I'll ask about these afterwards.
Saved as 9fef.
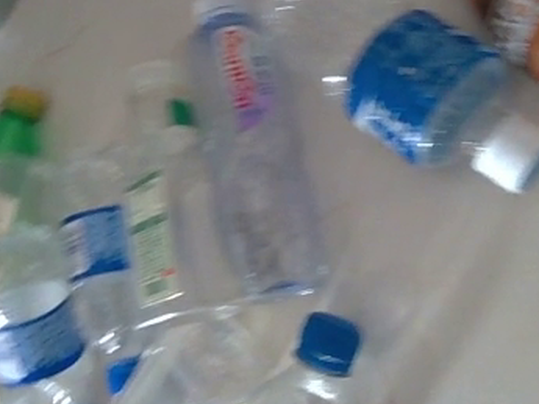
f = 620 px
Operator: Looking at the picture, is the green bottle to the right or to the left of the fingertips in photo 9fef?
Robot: left
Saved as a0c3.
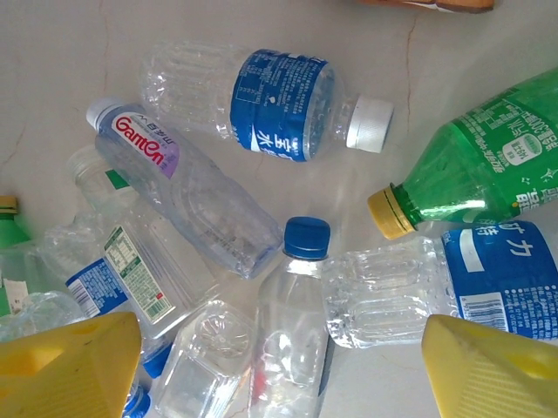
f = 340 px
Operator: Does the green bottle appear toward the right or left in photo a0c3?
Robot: right
